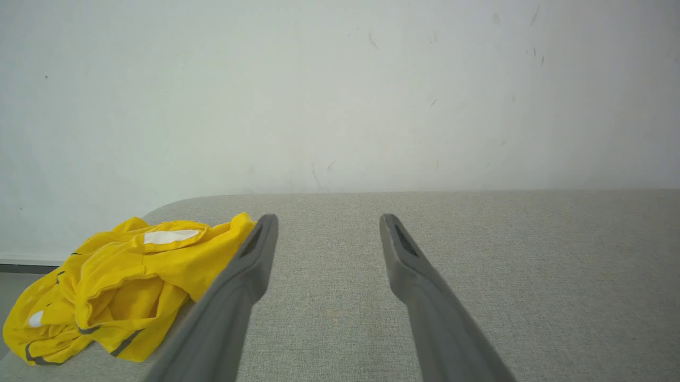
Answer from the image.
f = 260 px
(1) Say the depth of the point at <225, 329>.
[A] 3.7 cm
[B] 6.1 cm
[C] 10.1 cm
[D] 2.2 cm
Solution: B
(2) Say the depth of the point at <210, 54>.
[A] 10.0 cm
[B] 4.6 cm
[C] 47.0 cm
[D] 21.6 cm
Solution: C
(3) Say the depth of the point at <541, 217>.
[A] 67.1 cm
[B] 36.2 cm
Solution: B
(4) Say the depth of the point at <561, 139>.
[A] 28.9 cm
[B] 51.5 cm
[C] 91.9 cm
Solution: B
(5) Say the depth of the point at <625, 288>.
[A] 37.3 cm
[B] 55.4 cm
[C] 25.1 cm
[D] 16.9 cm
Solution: C
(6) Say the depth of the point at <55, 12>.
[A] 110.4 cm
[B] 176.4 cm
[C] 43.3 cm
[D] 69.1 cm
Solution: C
